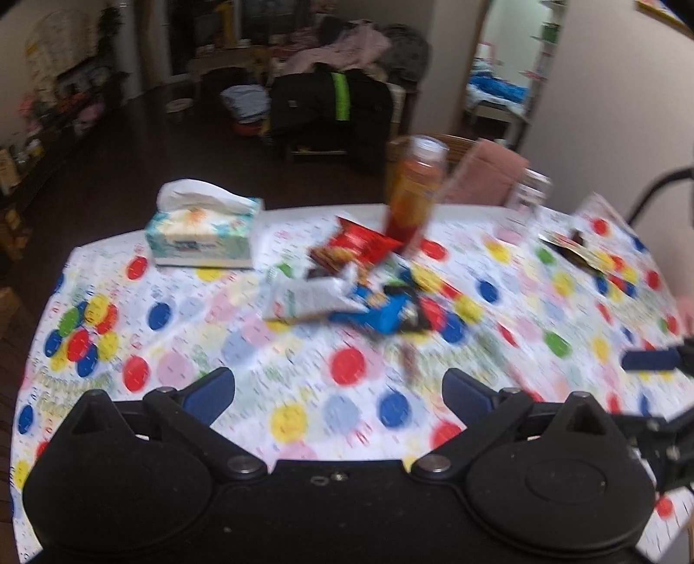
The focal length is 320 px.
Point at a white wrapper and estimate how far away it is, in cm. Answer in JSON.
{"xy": [292, 300], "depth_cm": 38.3}
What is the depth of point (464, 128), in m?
2.794
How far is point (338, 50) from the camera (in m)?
1.632
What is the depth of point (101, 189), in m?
1.719
